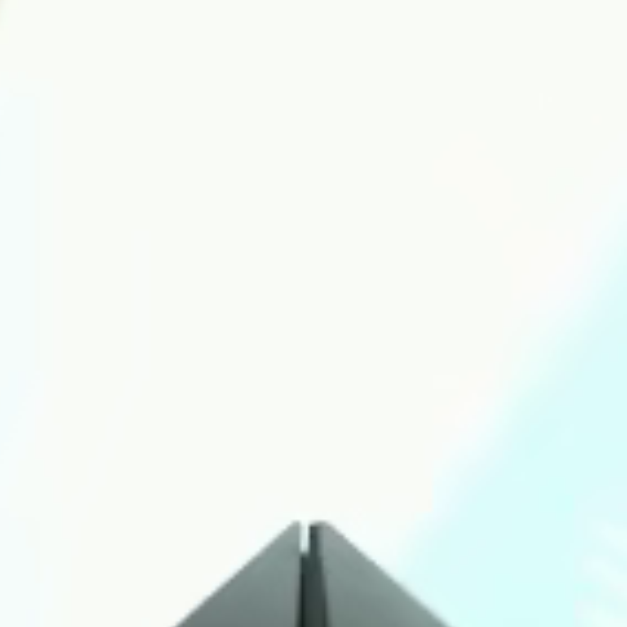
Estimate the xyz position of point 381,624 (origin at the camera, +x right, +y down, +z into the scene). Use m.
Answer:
(0.010, 0.044, 0.142)

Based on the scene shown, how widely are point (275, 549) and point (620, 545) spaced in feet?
1.03

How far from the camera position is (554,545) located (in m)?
0.46

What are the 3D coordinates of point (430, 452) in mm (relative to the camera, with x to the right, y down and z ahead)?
(58, 69, 499)

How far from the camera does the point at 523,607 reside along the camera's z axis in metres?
0.47

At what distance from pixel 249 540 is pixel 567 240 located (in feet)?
0.78

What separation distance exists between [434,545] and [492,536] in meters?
0.03

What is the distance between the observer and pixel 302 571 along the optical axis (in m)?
0.17

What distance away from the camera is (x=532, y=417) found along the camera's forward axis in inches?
18.50

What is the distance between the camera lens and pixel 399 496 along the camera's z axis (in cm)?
50.7

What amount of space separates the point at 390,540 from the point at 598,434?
0.396 ft

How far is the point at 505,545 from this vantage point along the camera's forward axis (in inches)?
18.78

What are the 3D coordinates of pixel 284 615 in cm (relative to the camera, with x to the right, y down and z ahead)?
(-0.4, 4.5, 15.0)

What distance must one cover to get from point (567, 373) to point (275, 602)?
1.090 ft

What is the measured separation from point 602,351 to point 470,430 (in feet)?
0.25

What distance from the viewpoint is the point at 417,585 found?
1.638ft

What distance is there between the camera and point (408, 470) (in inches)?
19.89

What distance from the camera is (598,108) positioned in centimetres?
46.2
